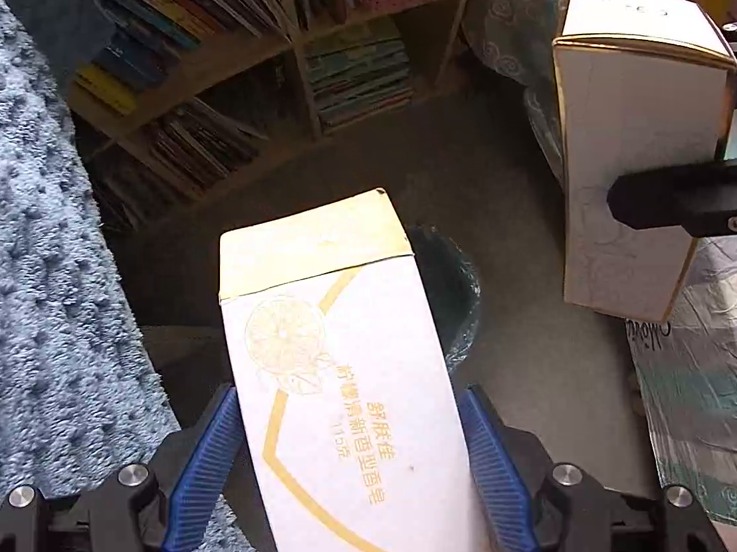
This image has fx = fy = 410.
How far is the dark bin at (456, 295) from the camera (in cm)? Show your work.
Actual span ≈ 17.8 cm
Opposite edges: (434, 228), (470, 347)
Span in the image = √((470 - 434)² + (347 - 228)²) = 124 px
Depth = focal length × actual span / span in the image = 410 × 17.8 / 124 = 58.9 cm
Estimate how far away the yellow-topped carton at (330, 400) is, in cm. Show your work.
Actual span ≈ 5.9 cm
Opposite edges: (243, 421), (448, 373)
Span in the image = √((448 - 243)² + (421 - 373)²) = 211 px
Depth = focal length × actual span / span in the image = 410 × 5.9 / 211 = 11.5 cm
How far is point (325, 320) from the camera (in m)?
0.12
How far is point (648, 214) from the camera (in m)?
0.09
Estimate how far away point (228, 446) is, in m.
0.10
